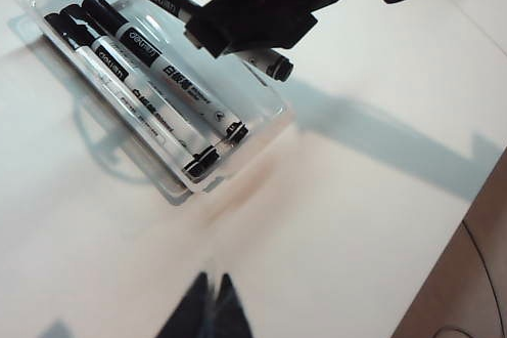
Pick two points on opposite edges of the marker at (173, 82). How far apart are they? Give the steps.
Actual size ≈ 14.4 cm
Edge pixels: (82, 2), (239, 141)
Size in pixels = √((239 − 82)² + (141 − 2)²) = 210 px
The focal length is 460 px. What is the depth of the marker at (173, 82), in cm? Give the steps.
Depth = focal length × actual size ÷ size in pixels = 460 × 14.4 ÷ 210 = 31.5 cm
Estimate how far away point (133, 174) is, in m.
0.291
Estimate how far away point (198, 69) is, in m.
0.347
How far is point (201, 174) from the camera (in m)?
0.293
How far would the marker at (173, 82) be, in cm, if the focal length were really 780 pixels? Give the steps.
Depth = focal length × actual size ÷ size in pixels = 780 × 14.4 ÷ 210 = 53.5 cm
